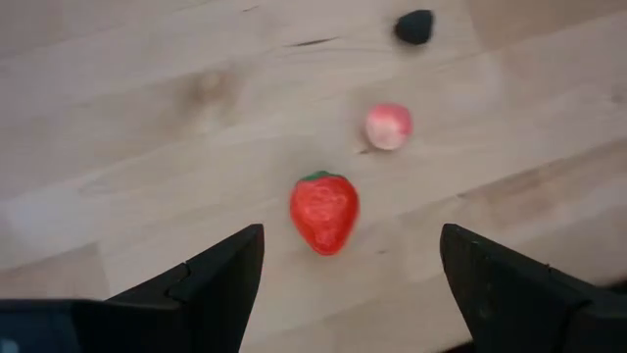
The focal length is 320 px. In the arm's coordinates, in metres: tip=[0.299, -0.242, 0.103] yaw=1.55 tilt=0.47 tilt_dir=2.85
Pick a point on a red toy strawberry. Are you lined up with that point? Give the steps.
Red toy strawberry: pixel (325, 199)
Going straight down, the gripper lands at: (318, 227)
Offset right in the picture ≈ 0.004 m
Offset up in the picture ≈ 0.015 m
Picture right, in the arm's axes = (cos(yaw), sin(yaw)) = (cos(1.55), sin(1.55)) = (0.021, 1.000)
Picture up, in the arm's axes = (-sin(yaw), cos(yaw)) = (-1.000, 0.021)
Move = offset right × picture right + offset up × picture up = 0.004 × (0.021, 1.000) + 0.015 × (-1.000, 0.021) = (-0.015, 0.004) m
Goal = tip + move = (0.299, -0.242) + (-0.015, 0.004) = (0.284, -0.238) m
Length of the move = √((-0.015)² + 0.004²) = 0.016 m
Lined up (within 0.02 m)? 0.016 < 0.02, so yes
